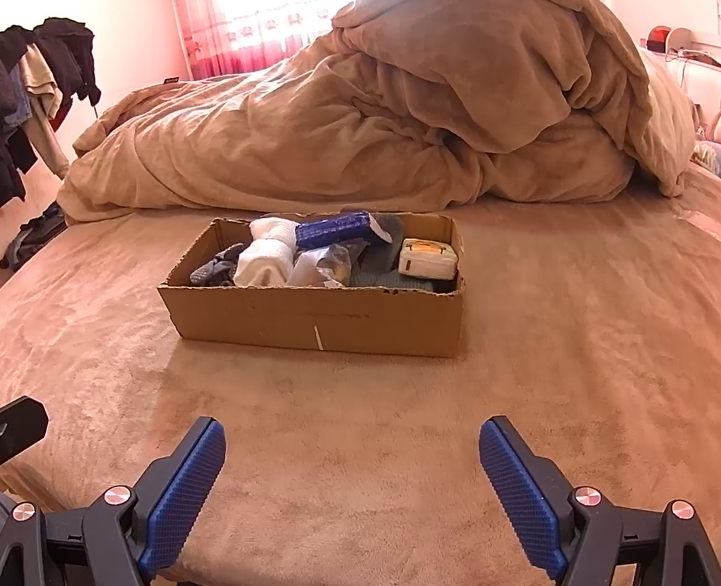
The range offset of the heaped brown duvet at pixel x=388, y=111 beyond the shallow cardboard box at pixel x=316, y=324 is 20.7 cm.
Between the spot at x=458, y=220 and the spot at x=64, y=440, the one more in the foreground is the spot at x=64, y=440.
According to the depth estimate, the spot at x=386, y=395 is 26.7 cm from the camera.
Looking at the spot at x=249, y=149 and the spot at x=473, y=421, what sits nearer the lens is the spot at x=473, y=421.
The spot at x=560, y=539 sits 6.0 cm from the camera.
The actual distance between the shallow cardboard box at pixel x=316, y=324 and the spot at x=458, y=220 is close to 27.2 cm.
